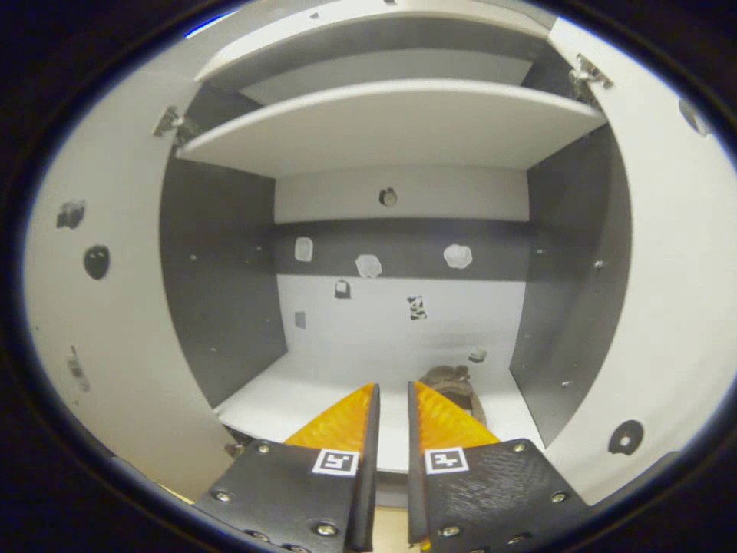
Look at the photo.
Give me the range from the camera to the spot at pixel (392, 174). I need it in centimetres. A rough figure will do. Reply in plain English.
Relative to the camera, the spot at pixel (392, 174) sits at a depth of 42 cm.
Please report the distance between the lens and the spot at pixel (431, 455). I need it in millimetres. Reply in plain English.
Measured from the camera, the spot at pixel (431, 455) is 63 mm away.
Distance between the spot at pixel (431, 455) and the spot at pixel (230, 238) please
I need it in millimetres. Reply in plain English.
Measured in 3D, the distance from the spot at pixel (431, 455) to the spot at pixel (230, 238) is 425 mm.
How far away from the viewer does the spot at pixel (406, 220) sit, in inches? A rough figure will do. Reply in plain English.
The spot at pixel (406, 220) sits 17 in from the camera.
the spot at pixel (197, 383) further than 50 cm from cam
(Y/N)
N
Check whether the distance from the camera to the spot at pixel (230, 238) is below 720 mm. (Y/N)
Y
